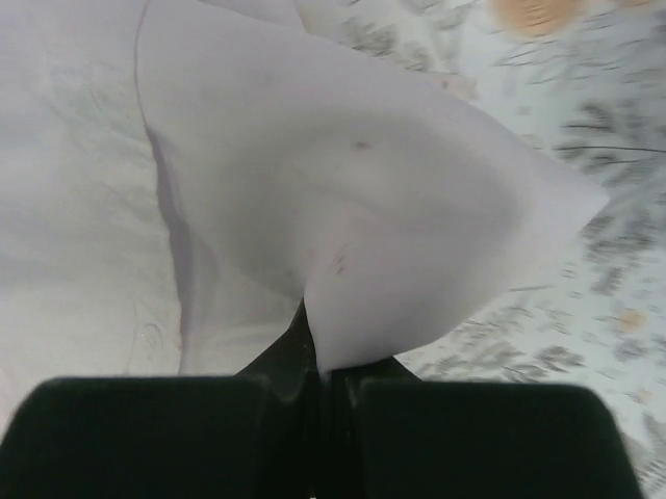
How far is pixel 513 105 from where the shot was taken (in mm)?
172

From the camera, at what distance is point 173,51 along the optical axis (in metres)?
0.153

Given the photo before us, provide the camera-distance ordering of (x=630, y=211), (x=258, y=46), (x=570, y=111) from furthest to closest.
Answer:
1. (x=630, y=211)
2. (x=570, y=111)
3. (x=258, y=46)

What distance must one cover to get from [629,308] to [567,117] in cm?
12.0

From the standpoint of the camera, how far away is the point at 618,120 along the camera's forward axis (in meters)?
0.179

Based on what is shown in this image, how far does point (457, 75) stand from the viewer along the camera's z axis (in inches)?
6.48

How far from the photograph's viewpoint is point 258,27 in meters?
0.150

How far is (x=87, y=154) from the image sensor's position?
6.56 inches

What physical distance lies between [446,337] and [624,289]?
0.100m

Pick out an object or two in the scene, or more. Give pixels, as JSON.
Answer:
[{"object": "white shirt", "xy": [364, 218]}]

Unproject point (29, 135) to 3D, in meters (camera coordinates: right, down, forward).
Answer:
(-0.122, -0.048, 0.162)

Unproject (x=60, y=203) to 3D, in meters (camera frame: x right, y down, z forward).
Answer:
(-0.118, -0.022, 0.175)

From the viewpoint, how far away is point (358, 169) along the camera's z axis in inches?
6.61

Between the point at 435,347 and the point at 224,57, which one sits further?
the point at 435,347

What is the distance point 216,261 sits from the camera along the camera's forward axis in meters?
0.191

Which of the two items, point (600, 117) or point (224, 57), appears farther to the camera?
point (600, 117)

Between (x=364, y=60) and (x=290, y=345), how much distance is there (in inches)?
4.57
